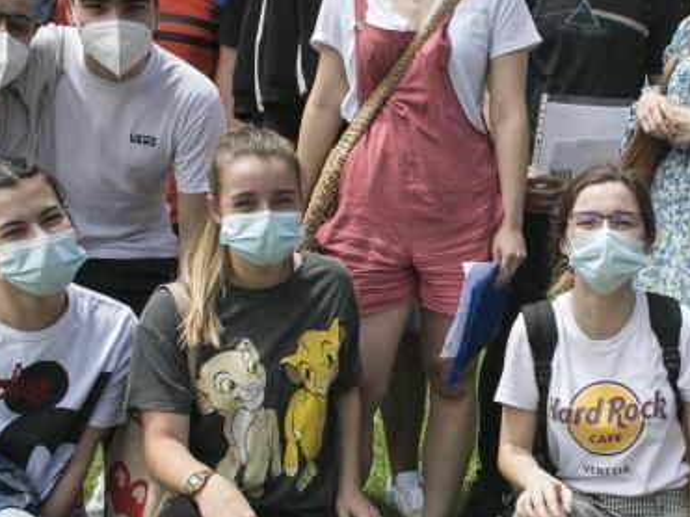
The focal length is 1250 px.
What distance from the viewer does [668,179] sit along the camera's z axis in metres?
3.75

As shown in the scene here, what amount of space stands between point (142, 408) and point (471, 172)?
4.30 feet

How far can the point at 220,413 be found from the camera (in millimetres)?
3364

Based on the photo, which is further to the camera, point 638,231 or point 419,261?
point 419,261

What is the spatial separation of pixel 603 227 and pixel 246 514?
1.18 m

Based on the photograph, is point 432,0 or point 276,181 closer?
point 276,181

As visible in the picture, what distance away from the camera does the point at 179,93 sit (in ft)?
12.4

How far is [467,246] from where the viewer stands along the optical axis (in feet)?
12.9

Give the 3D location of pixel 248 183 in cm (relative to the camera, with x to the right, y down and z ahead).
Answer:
(-25, -19, 332)

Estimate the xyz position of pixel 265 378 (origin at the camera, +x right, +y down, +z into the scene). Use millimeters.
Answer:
(-211, 323, 3381)

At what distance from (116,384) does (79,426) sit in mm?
145

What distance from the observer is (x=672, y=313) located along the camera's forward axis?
341 cm

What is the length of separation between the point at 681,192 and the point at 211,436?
1561 millimetres

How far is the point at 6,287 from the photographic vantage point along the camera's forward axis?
3.27m

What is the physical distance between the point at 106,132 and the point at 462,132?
1.07m

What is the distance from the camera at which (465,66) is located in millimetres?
3881

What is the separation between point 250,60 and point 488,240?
1151 millimetres

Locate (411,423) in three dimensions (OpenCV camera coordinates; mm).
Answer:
(247, 602, 4551)

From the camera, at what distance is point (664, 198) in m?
3.75

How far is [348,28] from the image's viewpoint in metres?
3.97

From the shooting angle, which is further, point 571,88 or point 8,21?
point 571,88
